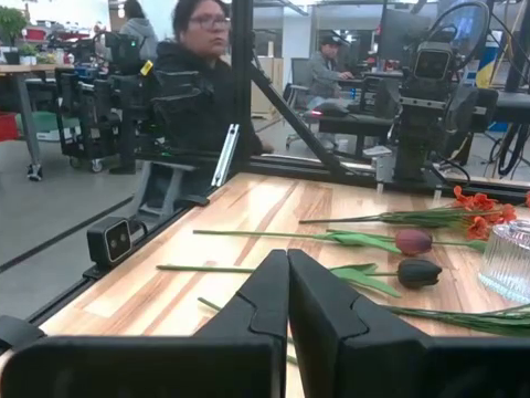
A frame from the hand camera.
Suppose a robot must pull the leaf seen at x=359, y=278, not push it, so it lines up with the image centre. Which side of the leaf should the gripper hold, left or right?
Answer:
left
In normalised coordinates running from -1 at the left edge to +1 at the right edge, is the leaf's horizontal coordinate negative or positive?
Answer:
positive
